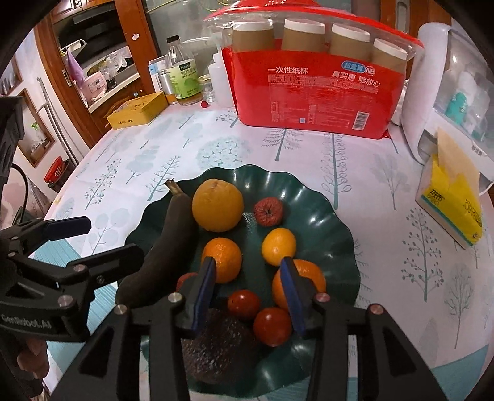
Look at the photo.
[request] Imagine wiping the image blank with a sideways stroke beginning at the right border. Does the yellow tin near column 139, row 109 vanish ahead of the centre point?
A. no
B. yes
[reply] A
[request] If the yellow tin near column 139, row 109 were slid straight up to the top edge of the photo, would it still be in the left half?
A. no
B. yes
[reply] B
